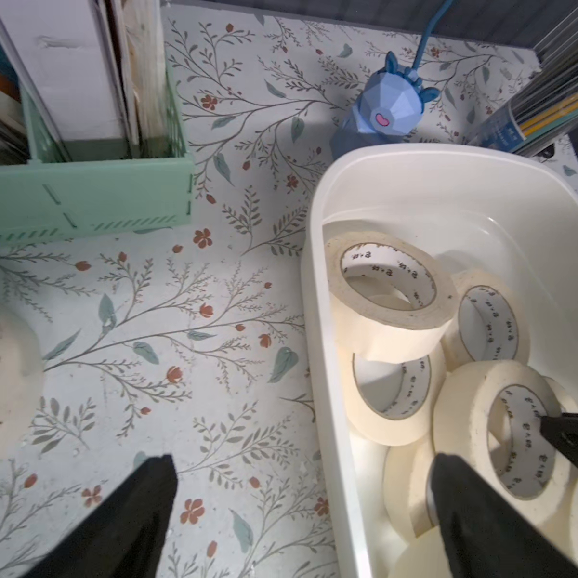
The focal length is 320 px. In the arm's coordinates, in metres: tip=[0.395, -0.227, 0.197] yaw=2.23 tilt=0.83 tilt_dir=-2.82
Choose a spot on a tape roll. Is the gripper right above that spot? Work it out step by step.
Tape roll: at (394, 335)
Where the gripper would land: (221, 423)
Gap right in the image ≈ 0.110 m
Gap up in the image ≈ 0.059 m
Image right, in the arm's axes = (cos(yaw), sin(yaw)) = (cos(2.23), sin(2.23)) = (-0.612, 0.790)
Image up, in the arm's axes = (-sin(yaw), cos(yaw)) = (-0.790, -0.612)
Move = gap right · image right + gap up · image up = 0.110 · (-0.612, 0.790) + 0.059 · (-0.790, -0.612) = (-0.114, 0.051) m
Goal = tip + move = (0.395, -0.227) + (-0.114, 0.051) = (0.281, -0.176) m
Length of the move = √((-0.114)² + 0.051²) = 0.125 m
Lined up (within 0.02 m)? 0.125 ≥ 0.02, so no
